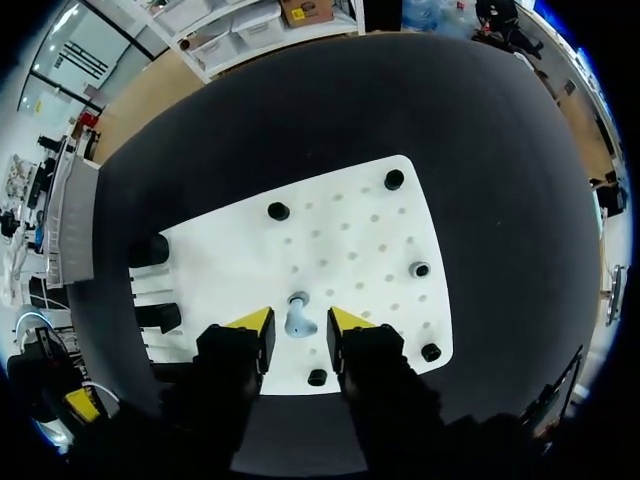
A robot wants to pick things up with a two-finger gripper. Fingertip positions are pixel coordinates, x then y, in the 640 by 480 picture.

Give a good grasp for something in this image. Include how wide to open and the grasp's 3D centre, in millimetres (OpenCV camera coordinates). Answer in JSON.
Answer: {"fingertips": [[282, 326], [323, 293]], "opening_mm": 36, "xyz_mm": [-4, 49, 128]}

